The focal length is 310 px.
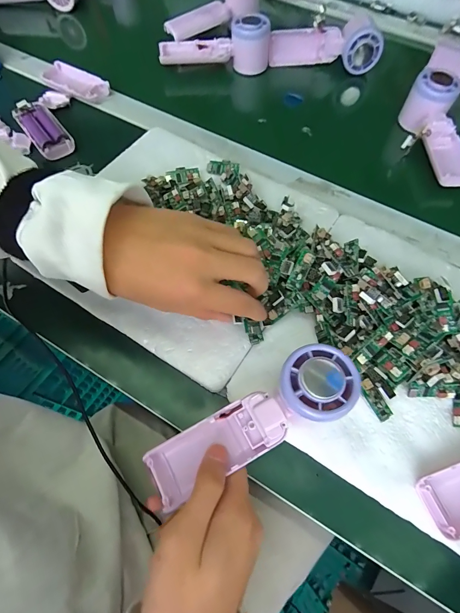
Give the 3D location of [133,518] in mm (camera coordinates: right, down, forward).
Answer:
(-95, 209, 290)

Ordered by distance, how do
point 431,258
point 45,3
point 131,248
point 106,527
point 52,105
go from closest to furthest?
point 131,248 → point 106,527 → point 431,258 → point 52,105 → point 45,3

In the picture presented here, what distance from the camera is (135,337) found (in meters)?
0.29

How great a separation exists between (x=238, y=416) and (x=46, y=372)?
567 millimetres

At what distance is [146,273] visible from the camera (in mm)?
215

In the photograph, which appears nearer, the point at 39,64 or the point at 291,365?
the point at 291,365

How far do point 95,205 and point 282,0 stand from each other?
2.299 feet

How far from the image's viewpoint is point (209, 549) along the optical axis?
17.6 centimetres

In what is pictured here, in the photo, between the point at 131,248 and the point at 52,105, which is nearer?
the point at 131,248

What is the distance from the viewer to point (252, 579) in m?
0.29

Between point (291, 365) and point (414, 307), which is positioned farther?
point (414, 307)

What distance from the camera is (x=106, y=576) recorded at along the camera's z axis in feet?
0.82

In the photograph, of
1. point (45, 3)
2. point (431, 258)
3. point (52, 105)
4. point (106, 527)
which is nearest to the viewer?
point (106, 527)

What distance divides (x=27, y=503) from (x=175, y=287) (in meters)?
0.22

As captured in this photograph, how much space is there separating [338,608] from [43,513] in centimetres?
45.3

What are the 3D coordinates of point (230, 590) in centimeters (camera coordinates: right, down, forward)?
(0.0, 17.6, 17.8)

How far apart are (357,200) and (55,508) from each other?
443 mm

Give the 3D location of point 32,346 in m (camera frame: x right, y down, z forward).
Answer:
(-0.415, 0.087, 0.658)

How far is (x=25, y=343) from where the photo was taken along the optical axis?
0.66 meters

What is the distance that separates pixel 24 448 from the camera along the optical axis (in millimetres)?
273

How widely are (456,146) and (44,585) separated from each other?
0.61 meters

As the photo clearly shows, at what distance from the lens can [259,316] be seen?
27.2cm

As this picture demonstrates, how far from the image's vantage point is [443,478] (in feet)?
0.72
